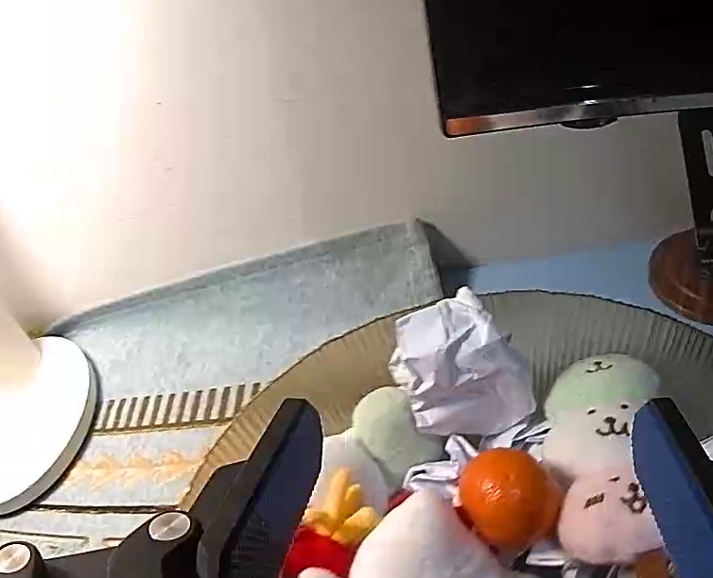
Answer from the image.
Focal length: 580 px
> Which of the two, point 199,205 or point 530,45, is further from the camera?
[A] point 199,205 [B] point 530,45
A
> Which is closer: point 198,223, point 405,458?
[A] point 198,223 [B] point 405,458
B
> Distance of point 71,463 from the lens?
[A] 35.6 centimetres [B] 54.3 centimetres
A
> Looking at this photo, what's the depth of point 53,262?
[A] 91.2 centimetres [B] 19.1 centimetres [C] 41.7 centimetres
C
